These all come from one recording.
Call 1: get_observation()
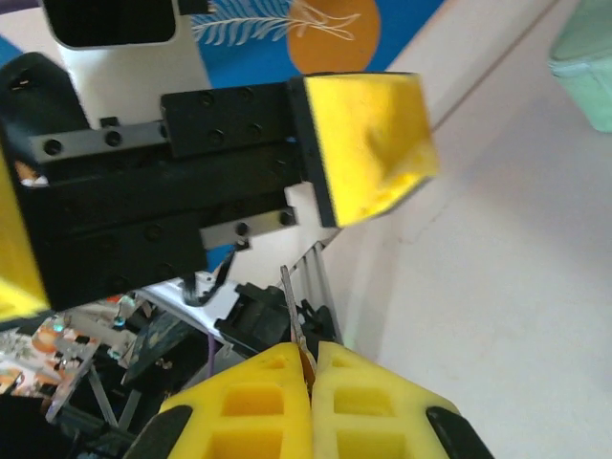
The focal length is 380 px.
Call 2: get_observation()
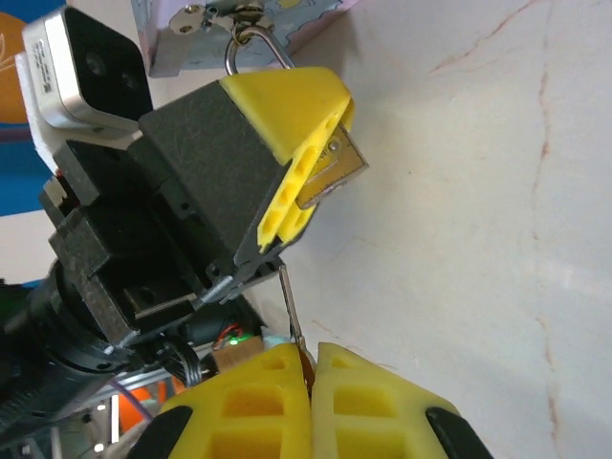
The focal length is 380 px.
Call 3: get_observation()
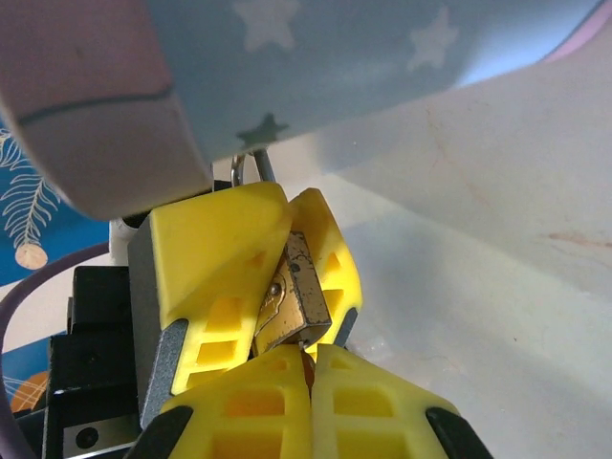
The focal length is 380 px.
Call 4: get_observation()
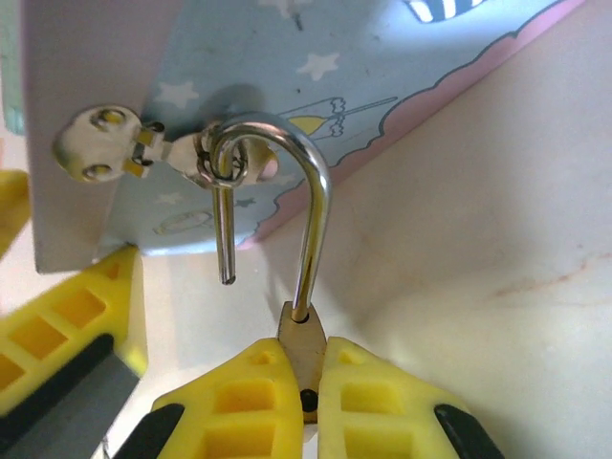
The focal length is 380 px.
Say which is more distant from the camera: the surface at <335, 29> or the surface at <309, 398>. The surface at <309, 398>
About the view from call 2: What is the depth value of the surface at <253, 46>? About 17.9 cm
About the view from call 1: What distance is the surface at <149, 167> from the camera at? About 15.1 cm
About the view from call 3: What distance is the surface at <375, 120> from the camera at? About 13.3 cm
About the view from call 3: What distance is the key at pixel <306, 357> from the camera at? About 8.3 cm
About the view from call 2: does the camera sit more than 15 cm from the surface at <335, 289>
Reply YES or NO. YES
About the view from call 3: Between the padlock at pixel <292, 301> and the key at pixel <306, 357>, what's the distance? About 1.3 cm
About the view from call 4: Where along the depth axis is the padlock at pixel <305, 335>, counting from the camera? About 9.0 cm
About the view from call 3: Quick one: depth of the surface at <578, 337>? About 7.7 cm
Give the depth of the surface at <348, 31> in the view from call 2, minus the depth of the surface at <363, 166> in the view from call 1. 3.2 cm
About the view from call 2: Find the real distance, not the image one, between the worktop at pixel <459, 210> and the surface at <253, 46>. About 12.5 cm
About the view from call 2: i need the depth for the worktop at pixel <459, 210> About 12.2 cm
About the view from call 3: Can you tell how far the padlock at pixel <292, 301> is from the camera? About 8.7 cm
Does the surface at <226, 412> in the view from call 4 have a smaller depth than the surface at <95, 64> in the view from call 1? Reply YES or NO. YES
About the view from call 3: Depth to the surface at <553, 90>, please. About 6.3 cm
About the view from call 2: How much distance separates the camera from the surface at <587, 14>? About 7.9 cm
